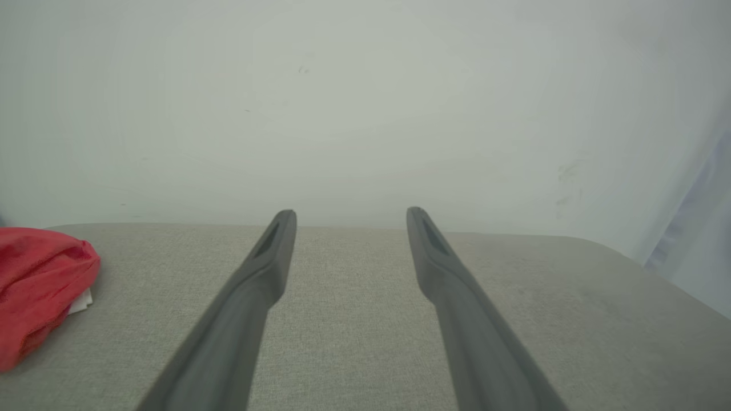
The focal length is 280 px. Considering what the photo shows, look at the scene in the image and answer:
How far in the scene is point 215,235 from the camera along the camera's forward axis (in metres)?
0.425

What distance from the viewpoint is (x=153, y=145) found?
564 mm

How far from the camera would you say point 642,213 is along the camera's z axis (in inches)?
35.28

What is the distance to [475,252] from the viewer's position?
472mm

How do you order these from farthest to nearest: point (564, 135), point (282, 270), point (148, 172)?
point (564, 135) > point (148, 172) > point (282, 270)

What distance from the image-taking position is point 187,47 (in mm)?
507

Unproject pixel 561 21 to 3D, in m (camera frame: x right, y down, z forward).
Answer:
(0.441, -0.393, 0.604)

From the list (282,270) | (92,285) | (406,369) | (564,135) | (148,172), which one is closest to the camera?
(282,270)

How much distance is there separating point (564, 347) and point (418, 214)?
0.326 metres

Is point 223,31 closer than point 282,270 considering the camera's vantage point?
No

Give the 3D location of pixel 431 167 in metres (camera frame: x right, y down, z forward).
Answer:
(0.164, -0.073, 0.689)

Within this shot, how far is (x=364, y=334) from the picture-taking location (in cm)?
28.0

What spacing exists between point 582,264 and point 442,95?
42.9cm

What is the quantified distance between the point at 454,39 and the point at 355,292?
0.548 meters

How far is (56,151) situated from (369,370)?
0.734 m

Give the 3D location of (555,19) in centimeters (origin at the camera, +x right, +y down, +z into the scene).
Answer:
(42.5, -39.6, 60.1)

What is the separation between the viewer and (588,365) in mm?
281

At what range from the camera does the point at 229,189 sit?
0.626m

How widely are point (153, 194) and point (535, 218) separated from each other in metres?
0.987

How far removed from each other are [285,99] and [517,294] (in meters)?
0.535

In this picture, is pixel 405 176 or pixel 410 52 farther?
pixel 405 176

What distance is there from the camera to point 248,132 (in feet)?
1.920

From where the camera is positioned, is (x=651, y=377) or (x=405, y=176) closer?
(x=651, y=377)
